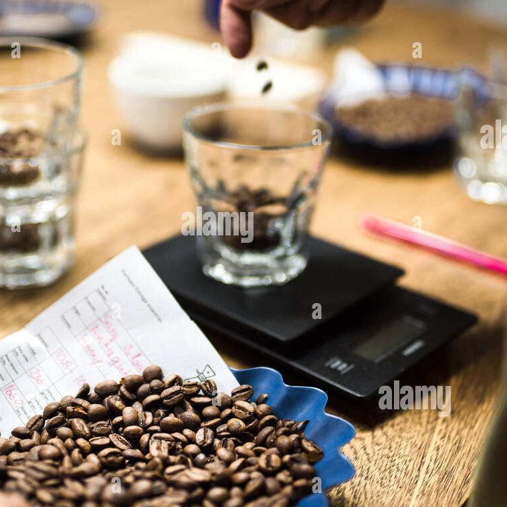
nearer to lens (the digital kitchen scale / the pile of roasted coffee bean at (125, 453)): the pile of roasted coffee bean
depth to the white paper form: 567 mm
